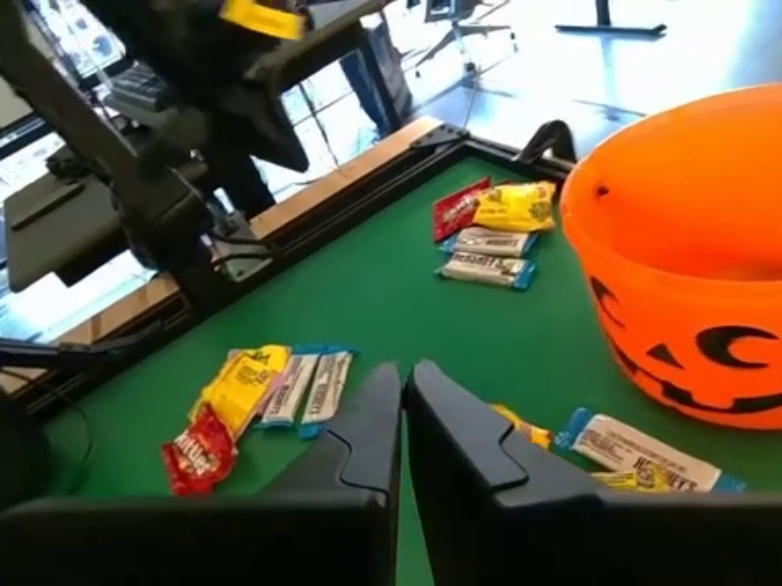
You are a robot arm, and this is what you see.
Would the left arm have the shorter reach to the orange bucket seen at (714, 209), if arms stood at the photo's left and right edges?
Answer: no
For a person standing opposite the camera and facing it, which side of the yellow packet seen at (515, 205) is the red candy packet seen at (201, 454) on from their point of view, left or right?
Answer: right
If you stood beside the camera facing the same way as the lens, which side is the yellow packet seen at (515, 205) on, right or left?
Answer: right
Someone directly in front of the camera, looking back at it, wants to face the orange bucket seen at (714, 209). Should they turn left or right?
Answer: left
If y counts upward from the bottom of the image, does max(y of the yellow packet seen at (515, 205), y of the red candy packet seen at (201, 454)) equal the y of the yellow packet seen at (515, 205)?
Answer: yes
